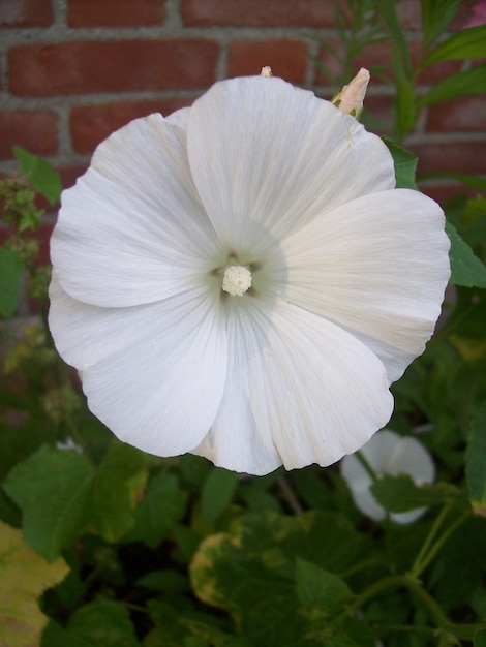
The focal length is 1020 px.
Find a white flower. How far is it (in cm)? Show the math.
Position in the image: (245, 278)
Edges: (53, 334), (441, 222)
Size in pixels = sqrt((441 - 53)^2 + (334 - 222)^2) = 404 px
True size ≈ 9.4 cm
Distance from the camera = focal length * true size / size in pixels = 1020 * 9.4 / 404 = 23.7 cm
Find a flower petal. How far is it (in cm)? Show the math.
Position in the image: (282, 159)
Edges: (189, 155), (392, 165)
Size in pixels = sqrt((392 - 189)^2 + (165 - 155)^2) = 203 px
True size ≈ 4.6 cm
Distance from the camera = focal length * true size / size in pixels = 1020 * 4.6 / 203 = 23.1 cm
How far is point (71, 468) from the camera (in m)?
0.31
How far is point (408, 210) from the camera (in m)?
0.23
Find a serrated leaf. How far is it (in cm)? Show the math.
Position in the image: (412, 493)
Edges: (371, 491), (463, 495)
Size in pixels = sqrt((463 - 371)^2 + (495 - 491)^2) = 92 px
True size ≈ 3.0 cm
Distance from the camera = focal length * true size / size in pixels = 1020 * 3.0 / 92 = 33.3 cm
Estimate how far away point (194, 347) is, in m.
0.24
